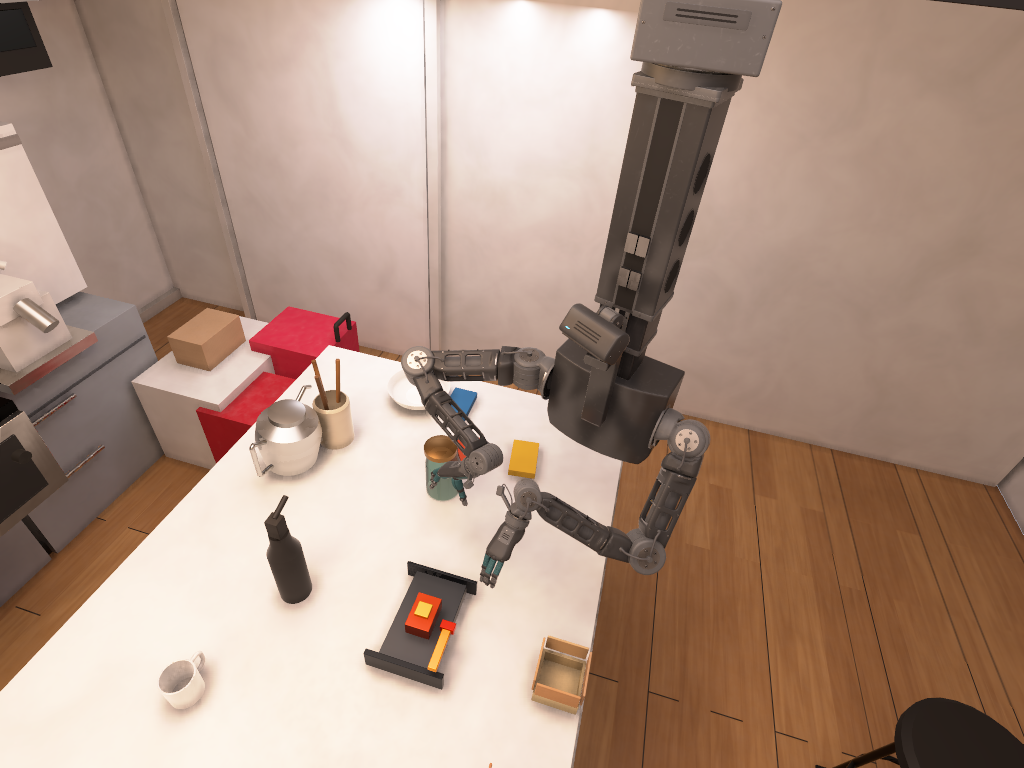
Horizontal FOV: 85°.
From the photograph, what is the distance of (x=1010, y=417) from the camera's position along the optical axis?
10.389ft

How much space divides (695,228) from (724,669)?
2.18 metres

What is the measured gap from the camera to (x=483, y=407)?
232.2 centimetres

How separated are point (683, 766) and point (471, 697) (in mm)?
1240

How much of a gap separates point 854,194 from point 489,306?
2096 millimetres

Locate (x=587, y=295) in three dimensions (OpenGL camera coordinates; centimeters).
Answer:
(46.5, 54.6, -342.1)

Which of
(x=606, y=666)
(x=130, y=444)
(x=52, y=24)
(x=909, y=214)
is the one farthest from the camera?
(x=52, y=24)

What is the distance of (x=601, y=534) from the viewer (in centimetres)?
144.8

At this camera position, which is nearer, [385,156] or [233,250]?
[385,156]

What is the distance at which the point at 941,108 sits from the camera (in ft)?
7.92

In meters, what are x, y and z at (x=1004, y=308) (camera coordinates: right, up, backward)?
(2.511, 0.385, -2.830)

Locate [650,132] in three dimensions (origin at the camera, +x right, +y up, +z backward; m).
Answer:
(0.273, 0.495, -1.092)

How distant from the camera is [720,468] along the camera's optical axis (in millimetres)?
3404

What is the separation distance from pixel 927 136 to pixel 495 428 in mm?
2333

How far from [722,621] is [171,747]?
88.59 inches

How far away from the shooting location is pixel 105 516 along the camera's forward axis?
2.81 metres

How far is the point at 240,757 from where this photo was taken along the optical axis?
1308mm

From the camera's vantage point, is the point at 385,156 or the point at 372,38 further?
the point at 385,156

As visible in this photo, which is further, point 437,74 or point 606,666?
point 437,74

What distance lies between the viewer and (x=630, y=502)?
3144 millimetres

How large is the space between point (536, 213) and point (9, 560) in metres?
3.01

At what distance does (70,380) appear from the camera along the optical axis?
2.49 metres

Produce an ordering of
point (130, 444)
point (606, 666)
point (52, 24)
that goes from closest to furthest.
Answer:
point (606, 666) → point (130, 444) → point (52, 24)
